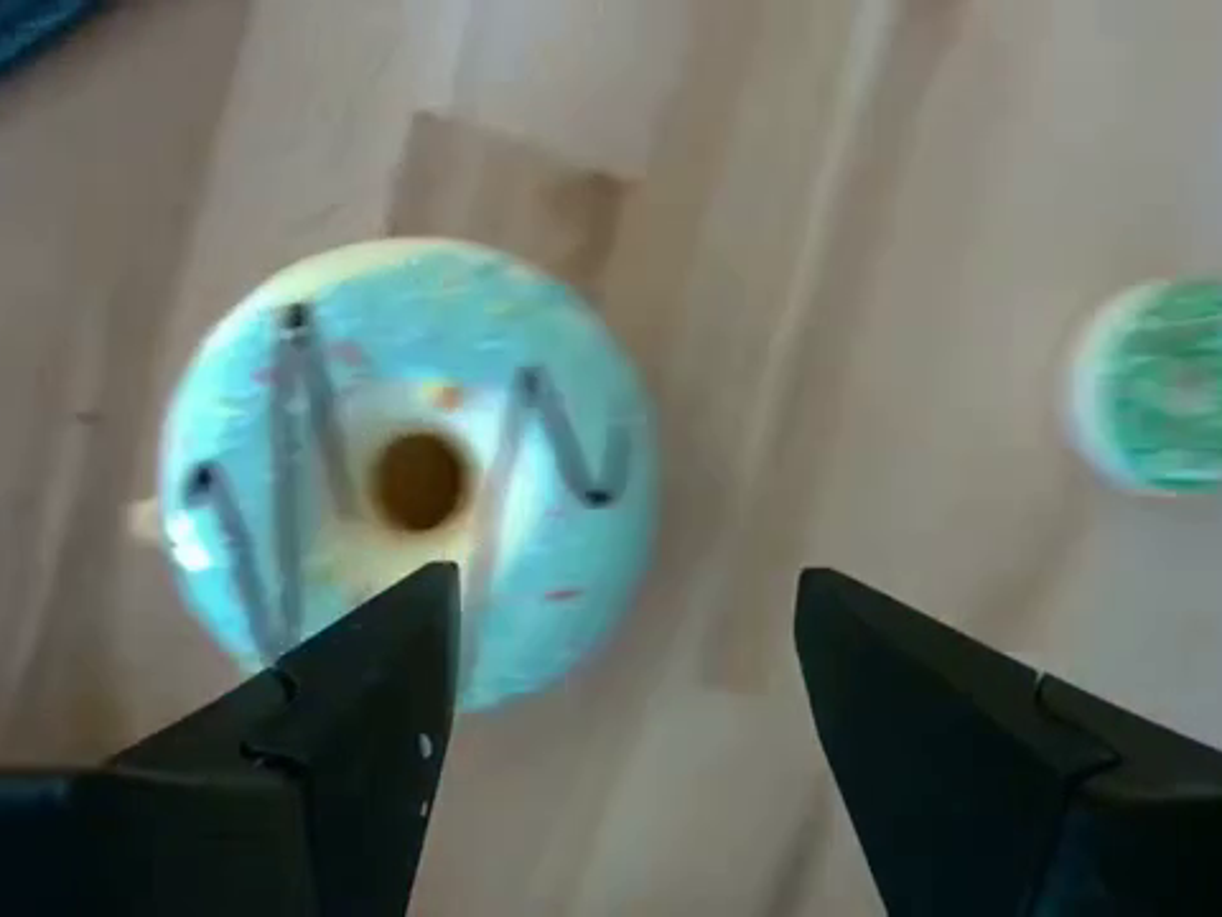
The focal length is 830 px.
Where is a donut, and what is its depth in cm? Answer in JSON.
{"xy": [408, 424], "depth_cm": 13.8}
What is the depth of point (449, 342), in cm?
13.4
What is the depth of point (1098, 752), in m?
0.060
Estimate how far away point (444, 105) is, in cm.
15.9
